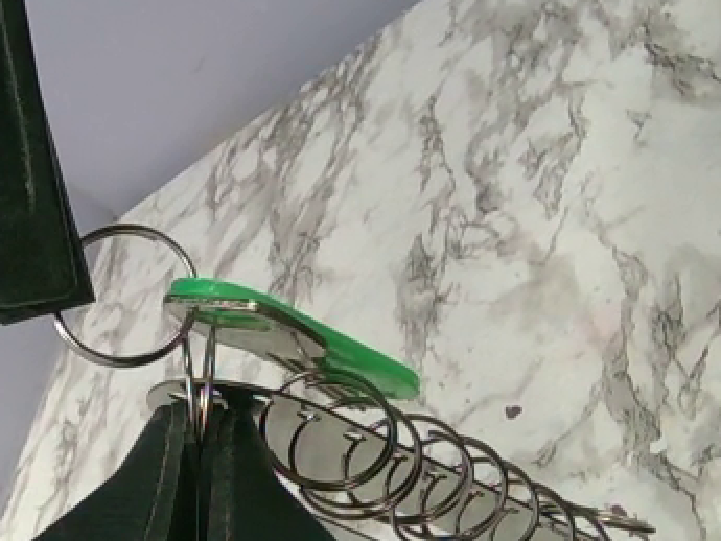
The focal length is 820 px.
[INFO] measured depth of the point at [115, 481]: 4.0 inches
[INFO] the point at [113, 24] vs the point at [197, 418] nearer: The point at [197, 418]
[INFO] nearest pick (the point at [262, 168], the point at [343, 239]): The point at [343, 239]
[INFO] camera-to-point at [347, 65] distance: 30.7 inches
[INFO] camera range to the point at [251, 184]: 30.6 inches
